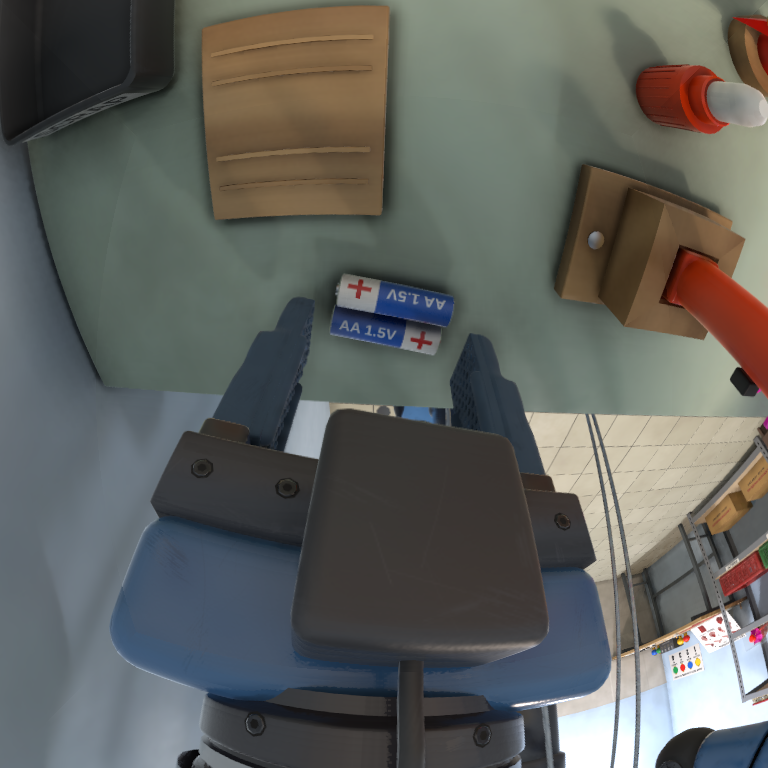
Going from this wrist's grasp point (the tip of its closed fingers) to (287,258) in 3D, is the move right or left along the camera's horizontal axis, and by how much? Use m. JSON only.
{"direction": "left", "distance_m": 0.044}

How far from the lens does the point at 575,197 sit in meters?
0.12

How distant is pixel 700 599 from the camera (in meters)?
1.80

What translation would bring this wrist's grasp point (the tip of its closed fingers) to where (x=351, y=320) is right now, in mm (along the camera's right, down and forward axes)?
(-15, -10, 0)

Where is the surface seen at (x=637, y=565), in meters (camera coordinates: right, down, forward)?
(2.323, 1.664, 2.513)

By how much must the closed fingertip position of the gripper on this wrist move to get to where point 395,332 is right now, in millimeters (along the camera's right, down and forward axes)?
(4, -5, 2)

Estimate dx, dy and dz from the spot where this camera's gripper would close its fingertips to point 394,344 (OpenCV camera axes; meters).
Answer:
(0.003, 0.000, 0.006)

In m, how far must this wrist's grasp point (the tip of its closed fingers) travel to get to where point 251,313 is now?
0.07

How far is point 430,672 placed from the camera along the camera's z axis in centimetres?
4.5

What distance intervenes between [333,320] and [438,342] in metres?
0.05

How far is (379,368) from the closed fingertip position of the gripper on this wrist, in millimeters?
33

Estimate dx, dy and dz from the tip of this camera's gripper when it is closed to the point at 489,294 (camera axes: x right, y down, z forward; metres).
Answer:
(0.047, -0.023, 0.001)

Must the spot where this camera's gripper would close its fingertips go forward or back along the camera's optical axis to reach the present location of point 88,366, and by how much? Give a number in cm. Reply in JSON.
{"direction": "forward", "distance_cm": 3.8}

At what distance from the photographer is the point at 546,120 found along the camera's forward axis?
10.7 cm

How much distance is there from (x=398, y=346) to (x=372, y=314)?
0.02 m

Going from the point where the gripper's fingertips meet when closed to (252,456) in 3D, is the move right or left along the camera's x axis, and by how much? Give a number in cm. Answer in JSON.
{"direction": "left", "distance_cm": 2.8}

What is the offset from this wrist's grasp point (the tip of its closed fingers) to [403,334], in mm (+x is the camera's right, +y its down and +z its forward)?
(7, -4, 2)

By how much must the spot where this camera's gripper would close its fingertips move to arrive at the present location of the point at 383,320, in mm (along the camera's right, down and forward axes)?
(-1, -10, 2)

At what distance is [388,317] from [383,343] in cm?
1.2

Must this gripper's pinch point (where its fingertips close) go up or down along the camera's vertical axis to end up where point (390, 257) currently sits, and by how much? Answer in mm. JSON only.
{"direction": "up", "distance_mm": 36}
